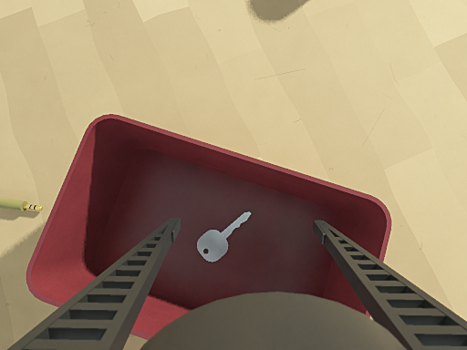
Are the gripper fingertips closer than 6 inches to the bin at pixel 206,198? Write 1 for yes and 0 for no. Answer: 1
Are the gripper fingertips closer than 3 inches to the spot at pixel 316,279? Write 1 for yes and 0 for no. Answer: 0
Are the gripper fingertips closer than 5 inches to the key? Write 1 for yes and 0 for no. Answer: 1
